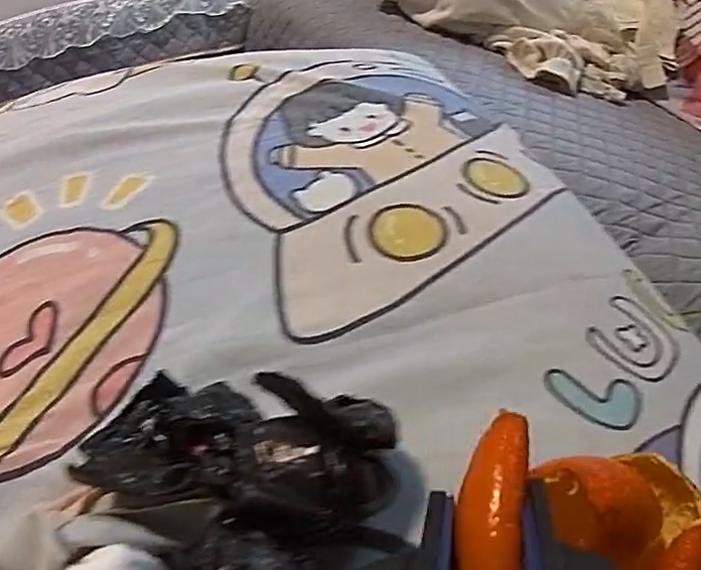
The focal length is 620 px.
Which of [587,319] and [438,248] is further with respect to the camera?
[438,248]

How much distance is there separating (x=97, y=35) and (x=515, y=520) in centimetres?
128.9

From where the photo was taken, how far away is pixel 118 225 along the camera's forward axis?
352mm

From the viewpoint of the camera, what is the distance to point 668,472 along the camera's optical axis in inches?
4.74

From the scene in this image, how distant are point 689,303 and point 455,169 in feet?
1.05

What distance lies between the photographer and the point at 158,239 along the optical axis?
0.34 meters

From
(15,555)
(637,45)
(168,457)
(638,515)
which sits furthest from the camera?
(637,45)

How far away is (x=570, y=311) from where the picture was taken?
31.0 centimetres

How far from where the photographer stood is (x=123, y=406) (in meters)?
0.26

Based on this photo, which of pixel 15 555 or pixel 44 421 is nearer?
pixel 15 555

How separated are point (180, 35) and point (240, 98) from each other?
2.867ft

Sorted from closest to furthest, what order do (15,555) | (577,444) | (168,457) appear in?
(15,555), (168,457), (577,444)

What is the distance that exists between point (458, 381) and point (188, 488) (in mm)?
134

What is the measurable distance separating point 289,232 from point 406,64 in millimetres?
261

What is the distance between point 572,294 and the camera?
0.32 metres

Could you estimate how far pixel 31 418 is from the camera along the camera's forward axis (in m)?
0.25

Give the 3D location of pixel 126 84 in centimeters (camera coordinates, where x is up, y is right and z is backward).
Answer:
(17.0, -19.5, -48.3)

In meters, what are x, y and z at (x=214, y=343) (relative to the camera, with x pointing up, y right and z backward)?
(-0.026, -0.065, -0.288)

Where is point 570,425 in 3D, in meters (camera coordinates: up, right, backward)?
(-0.062, 0.096, -0.256)

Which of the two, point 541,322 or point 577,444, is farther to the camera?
point 541,322

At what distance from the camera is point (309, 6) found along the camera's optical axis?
107.8cm

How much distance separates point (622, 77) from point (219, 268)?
2.644ft

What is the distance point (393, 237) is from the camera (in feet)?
1.14
